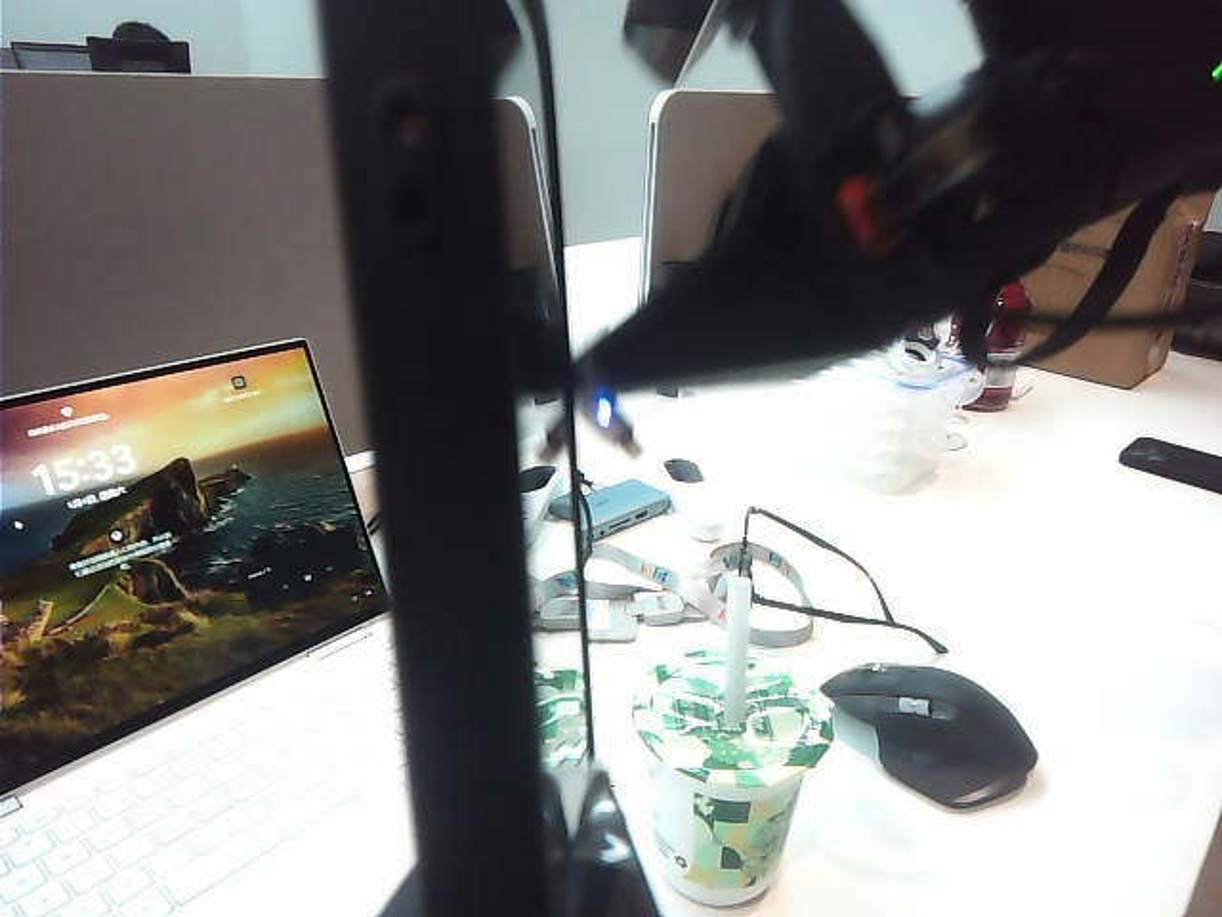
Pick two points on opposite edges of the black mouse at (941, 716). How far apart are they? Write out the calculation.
Physical size ≈ 7.1 cm
Edges: (886, 772), (974, 684)
Size in pixels = √((974 − 886)² + (772 − 684)²) = 124 px
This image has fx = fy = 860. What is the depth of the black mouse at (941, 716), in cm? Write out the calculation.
Distance = focal length × physical size ÷ size in pixels = 860 × 7.1 ÷ 124 = 49.2 cm
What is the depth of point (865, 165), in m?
0.210
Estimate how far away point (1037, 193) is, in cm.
22.7
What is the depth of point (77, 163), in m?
0.573
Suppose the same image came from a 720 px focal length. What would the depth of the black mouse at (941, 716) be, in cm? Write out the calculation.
Distance = focal length × physical size ÷ size in pixels = 720 × 7.1 ÷ 124 = 41.2 cm
